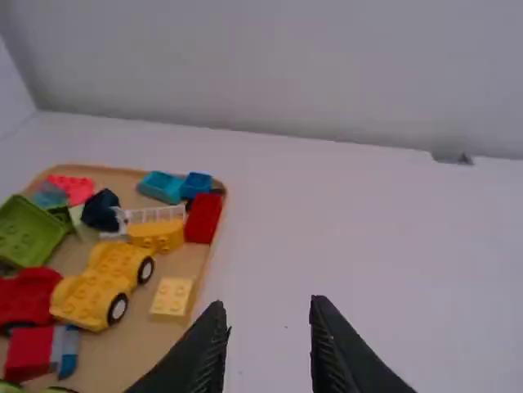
For this photo, is the small yellow block near 172,297 or the red block near 203,218 closer to the camera? small yellow block
Between the brown tray and the yellow curved block near 156,234, which is at greater depth? yellow curved block
is the red block near 203,218 thinner than 20 mm across
Reply YES or NO. NO
